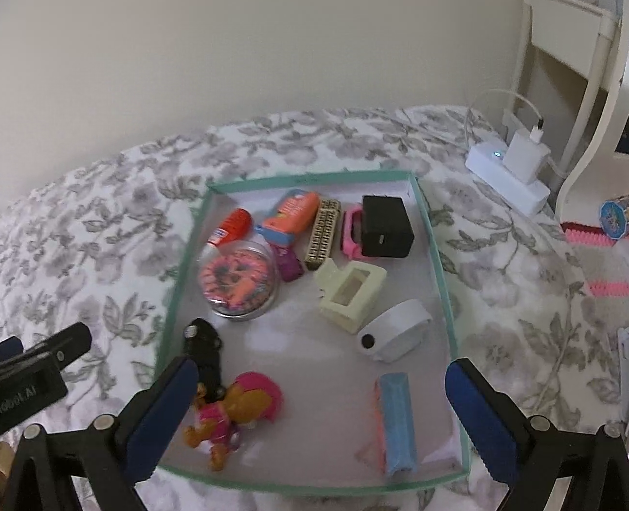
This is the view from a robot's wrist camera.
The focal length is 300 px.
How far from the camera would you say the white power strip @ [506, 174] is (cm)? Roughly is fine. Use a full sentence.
The distance between the lens and the white power strip @ [506, 174] is 29 centimetres.
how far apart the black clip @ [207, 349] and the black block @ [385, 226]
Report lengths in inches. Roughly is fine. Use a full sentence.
The black clip @ [207, 349] and the black block @ [385, 226] sit about 7 inches from each other.
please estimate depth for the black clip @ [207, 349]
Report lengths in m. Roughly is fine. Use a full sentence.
The range from the camera to the black clip @ [207, 349] is 0.22 metres.
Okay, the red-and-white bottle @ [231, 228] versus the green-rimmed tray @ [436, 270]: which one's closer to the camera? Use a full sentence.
Between the red-and-white bottle @ [231, 228] and the green-rimmed tray @ [436, 270], the one more in the foreground is the green-rimmed tray.
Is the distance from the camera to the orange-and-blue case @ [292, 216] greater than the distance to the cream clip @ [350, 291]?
Yes
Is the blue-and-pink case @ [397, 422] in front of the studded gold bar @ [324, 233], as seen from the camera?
Yes
